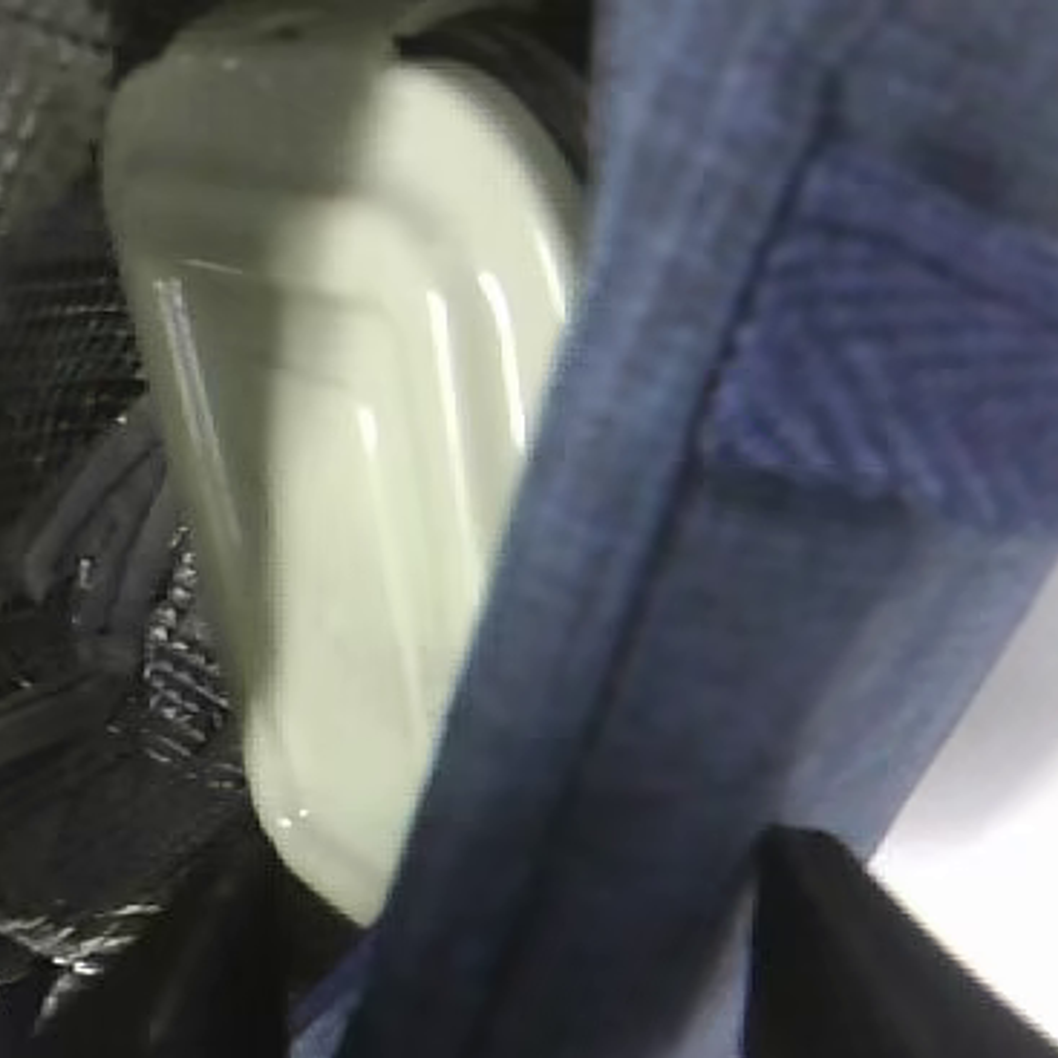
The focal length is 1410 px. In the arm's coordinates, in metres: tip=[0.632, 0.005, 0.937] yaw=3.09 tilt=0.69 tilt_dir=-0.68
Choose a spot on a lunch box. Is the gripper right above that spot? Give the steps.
Lunch box: at (350, 433)
Where the gripper would land: (968, 754)
Error right in the image ≈ -0.042 m
Error up in the image ≈ 0.048 m
Image right, in the arm's axes = (cos(yaw), sin(yaw)) = (cos(3.09), sin(3.09)) = (-0.999, 0.052)
Image up, in the arm's axes = (-sin(yaw), cos(yaw)) = (-0.052, -0.999)
Move = error right × image right + error up × image up = -0.042 × (-0.999, 0.052) + 0.048 × (-0.052, -0.999) = (0.039, -0.050) m
New position = tip + move = (0.632, 0.005) + (0.039, -0.050) = (0.671, -0.045) m
Length of the move = √(0.039² + (-0.050)²) = 0.063 m
Lined up (within 0.02 m)? 0.063 ≥ 0.02, so no
